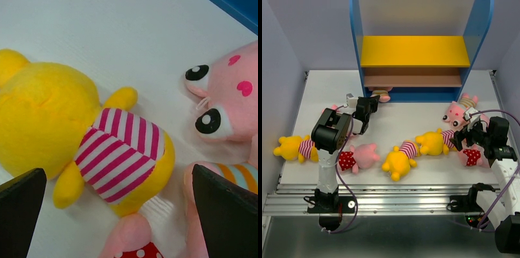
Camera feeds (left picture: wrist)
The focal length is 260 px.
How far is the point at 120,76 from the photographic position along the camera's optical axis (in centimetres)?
31.3

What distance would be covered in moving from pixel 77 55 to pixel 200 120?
16.7cm

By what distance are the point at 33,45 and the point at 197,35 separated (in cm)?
20.8

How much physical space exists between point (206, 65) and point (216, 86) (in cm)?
3.8

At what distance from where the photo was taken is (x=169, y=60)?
323 mm

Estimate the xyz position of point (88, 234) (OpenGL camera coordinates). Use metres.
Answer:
(-0.043, -0.113, -0.265)

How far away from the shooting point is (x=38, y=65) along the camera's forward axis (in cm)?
23.9

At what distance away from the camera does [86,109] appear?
227mm

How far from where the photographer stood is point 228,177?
218 mm

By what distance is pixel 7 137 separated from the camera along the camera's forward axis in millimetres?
213

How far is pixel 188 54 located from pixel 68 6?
0.166 metres

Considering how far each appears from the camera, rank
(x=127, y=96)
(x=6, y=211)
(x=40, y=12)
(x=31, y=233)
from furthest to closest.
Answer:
1. (x=40, y=12)
2. (x=127, y=96)
3. (x=31, y=233)
4. (x=6, y=211)

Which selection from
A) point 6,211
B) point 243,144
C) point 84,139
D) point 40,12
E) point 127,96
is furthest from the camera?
point 40,12

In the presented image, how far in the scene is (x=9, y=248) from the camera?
4.02 inches

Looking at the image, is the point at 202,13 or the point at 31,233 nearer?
the point at 31,233

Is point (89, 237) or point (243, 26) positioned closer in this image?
point (89, 237)

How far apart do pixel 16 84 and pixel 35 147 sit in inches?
2.30

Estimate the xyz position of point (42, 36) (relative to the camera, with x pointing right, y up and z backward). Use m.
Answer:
(-0.108, 0.115, -0.320)

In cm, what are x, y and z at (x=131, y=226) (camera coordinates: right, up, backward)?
(0.3, -8.9, -22.9)

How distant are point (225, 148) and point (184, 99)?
0.075 m

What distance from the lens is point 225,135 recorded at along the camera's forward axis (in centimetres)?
25.7

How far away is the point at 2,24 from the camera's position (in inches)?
12.60
